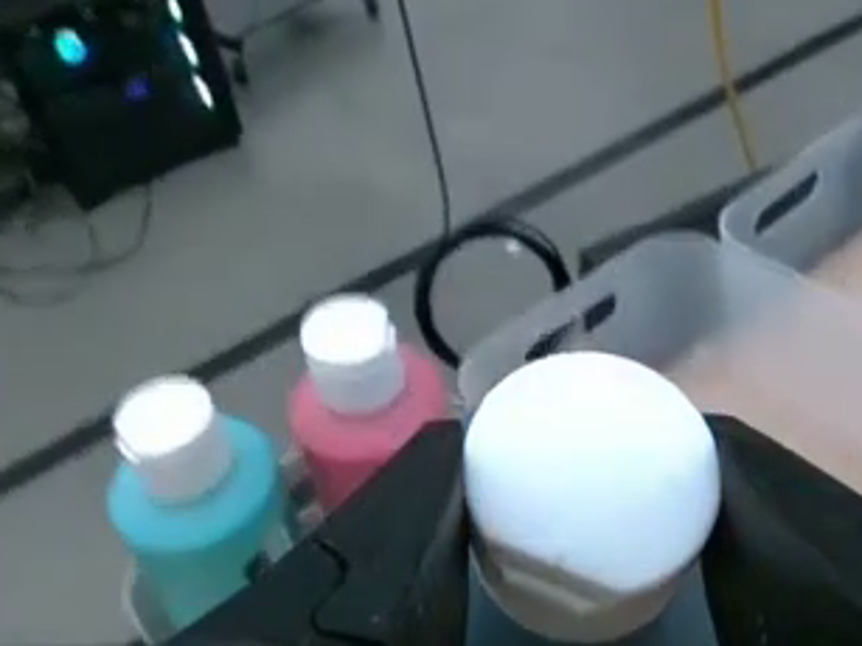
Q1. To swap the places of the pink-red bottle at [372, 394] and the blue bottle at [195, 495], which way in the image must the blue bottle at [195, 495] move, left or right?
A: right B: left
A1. A

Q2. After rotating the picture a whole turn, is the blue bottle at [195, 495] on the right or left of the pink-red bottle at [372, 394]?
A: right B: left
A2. B

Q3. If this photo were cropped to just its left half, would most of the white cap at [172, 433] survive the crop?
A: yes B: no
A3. A

